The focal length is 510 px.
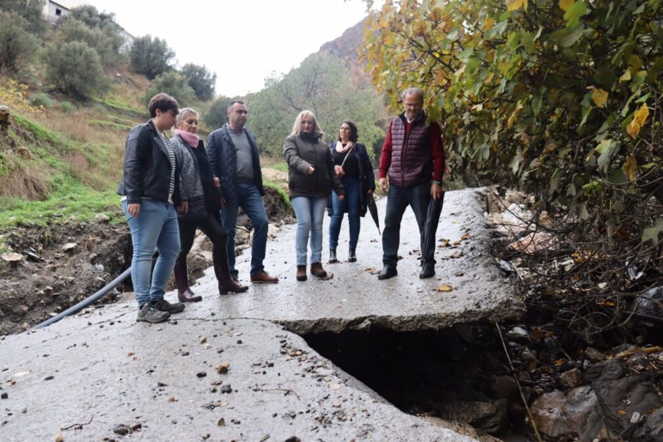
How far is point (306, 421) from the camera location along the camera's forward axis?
3.03 m

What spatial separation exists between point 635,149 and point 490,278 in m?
2.67

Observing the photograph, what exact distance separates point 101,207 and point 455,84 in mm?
8116

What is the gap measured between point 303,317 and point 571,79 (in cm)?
290

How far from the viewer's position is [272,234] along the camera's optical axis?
11.9m

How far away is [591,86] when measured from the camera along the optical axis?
2.86m

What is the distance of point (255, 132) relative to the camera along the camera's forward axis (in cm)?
2867

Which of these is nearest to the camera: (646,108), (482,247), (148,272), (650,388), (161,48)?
(646,108)

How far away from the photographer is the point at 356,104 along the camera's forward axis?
99.0ft

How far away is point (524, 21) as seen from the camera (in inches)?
127

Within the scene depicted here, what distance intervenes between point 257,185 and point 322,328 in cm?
215

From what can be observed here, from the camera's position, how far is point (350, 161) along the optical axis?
7035mm

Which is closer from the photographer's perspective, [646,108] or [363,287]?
[646,108]

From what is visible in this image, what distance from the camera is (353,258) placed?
7328mm

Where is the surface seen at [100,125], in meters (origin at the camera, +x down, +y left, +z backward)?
(-3.77, 9.07, -20.12)

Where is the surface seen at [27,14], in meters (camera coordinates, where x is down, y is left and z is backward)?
(-11.61, 17.09, -28.77)

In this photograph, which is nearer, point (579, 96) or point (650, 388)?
point (579, 96)

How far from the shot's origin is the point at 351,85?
1309 inches

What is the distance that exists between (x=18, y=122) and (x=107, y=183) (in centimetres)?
240

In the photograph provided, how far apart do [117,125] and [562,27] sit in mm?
20976

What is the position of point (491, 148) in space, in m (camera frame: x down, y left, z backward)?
(-0.61, -1.34, -4.29)

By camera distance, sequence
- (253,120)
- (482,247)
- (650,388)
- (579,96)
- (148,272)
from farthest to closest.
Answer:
(253,120)
(482,247)
(148,272)
(650,388)
(579,96)

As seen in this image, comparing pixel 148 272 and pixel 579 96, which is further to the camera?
pixel 148 272
